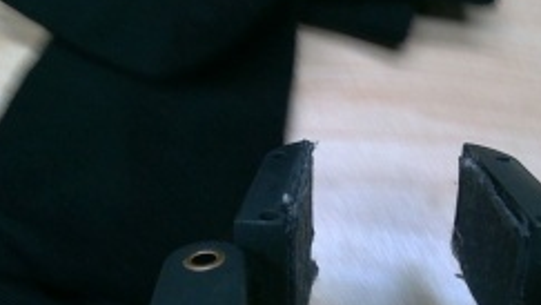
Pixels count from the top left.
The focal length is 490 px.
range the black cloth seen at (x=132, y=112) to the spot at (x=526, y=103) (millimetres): 121
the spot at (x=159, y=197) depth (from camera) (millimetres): 136
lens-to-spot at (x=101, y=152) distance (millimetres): 145
